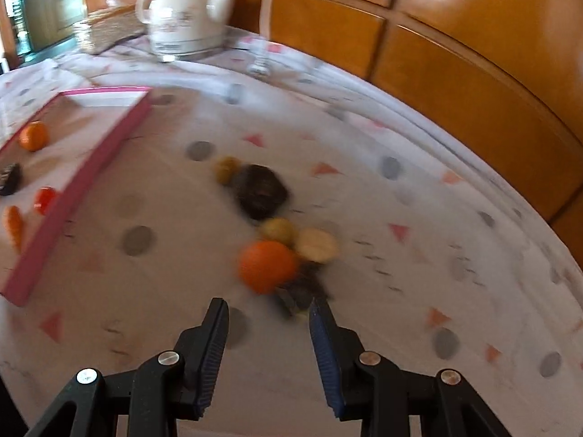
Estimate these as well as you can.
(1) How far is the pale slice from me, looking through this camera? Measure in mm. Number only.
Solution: 214
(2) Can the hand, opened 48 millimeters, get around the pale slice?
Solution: Yes
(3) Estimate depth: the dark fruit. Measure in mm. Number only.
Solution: 235
